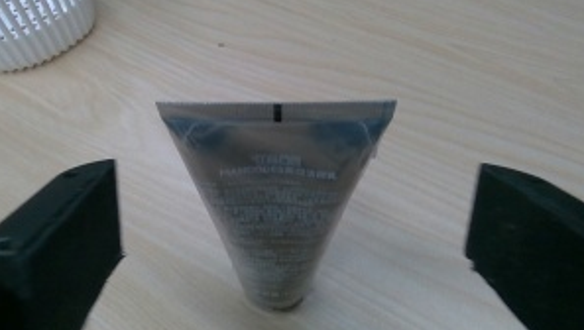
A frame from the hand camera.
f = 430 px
**How far do you reckon the surface at [555, 238] is from the surface at [319, 165]? In m, please. Reply in plain English.**
The straight-line distance between the surface at [555, 238] and the surface at [319, 165] is 0.060 m.

**How far do you reckon the surface at [30, 146] is from the surface at [101, 152]? In m, please. Reply in plain English.**
The straight-line distance between the surface at [30, 146] and the surface at [101, 152] is 0.050 m.

**How far do you reckon the surface at [103, 0] is from the surface at [335, 28]? In m, please. Reply in plain English.**
The straight-line distance between the surface at [103, 0] and the surface at [335, 28] is 0.201 m.

**From this vantage point, how far off is the surface at [30, 146]? In m, please. Reply in plain English.**
From where the picture was taken, the surface at [30, 146] is about 0.270 m away.

